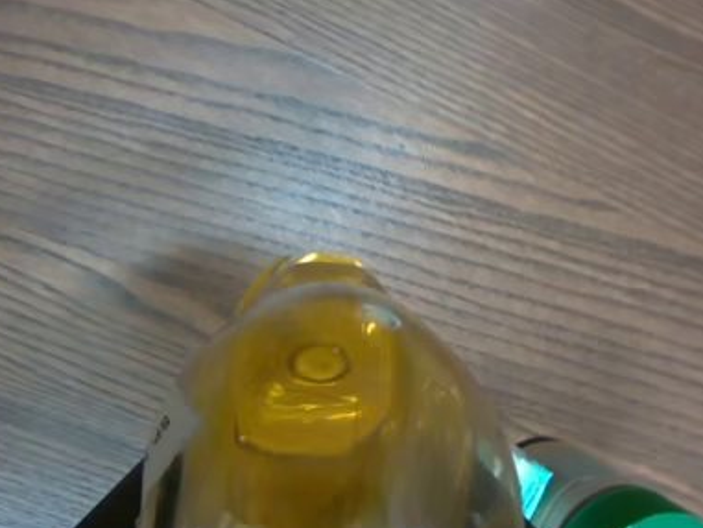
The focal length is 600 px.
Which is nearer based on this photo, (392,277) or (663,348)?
(392,277)

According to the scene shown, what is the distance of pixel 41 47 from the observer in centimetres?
24.6

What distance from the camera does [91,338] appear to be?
25.8 centimetres

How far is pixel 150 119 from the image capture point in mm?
259

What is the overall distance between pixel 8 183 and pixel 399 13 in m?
0.194

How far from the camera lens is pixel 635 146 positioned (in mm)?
323

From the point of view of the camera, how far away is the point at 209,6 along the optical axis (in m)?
0.264

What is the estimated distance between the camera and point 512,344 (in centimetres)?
31.1

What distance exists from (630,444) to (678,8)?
0.758ft

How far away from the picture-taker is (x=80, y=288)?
0.255 meters

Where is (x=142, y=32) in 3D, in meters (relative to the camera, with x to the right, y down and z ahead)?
(-0.092, -0.102, 0.257)

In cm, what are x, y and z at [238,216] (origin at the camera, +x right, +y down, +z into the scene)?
(-5.2, -2.1, 27.2)

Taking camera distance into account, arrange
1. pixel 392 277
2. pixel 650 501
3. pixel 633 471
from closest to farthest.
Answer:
1. pixel 650 501
2. pixel 392 277
3. pixel 633 471

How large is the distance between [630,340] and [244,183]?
21.8 cm

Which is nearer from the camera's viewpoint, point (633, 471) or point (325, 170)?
point (325, 170)

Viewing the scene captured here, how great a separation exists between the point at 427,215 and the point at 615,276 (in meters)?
0.109

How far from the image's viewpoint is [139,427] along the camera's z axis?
10.42 inches

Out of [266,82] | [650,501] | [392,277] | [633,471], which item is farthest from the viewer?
[633,471]

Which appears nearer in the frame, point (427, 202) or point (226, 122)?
point (226, 122)

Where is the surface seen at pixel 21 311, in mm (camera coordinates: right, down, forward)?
(-144, 21, 249)

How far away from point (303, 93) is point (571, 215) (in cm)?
15.0

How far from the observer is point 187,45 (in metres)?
0.262

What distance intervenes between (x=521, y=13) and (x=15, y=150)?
0.246m
